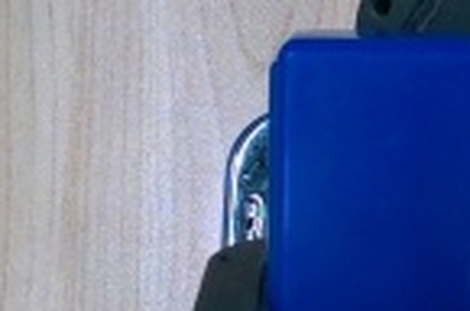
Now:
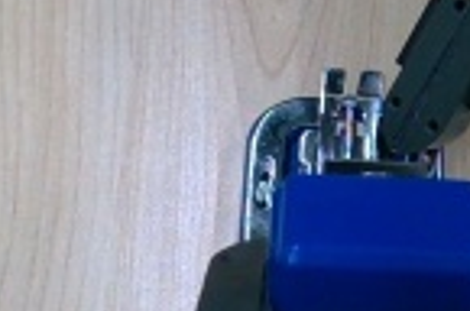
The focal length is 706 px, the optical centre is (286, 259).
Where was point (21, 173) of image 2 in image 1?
out of view
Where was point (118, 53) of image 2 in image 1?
[54, 42]
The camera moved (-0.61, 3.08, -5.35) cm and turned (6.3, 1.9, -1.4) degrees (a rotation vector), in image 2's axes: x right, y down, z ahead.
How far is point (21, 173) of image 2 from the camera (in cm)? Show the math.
Match in image 1: out of view, so can't triangulate
Depth: about 21.4 cm
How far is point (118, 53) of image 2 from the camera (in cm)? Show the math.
Match in image 1: (54, 42)
Lens distortion: small
With the camera's turn undone = (54, 42) rotated by (-6.3, -1.9, 1.4) degrees = (39, 117)
Parallax in x = 39 - 118 = -79 px
Pixels from centre = 39 - 286 = -247 px
Depth = (focal length * move right - pixels from centre * move ahead) / parallax = (706 * (-0.61) - (-247) * (-5.35)) / (-79) = (-430.66 - 1321.45) / (-79) = -1752.11 / (-79) = 22.2 cm
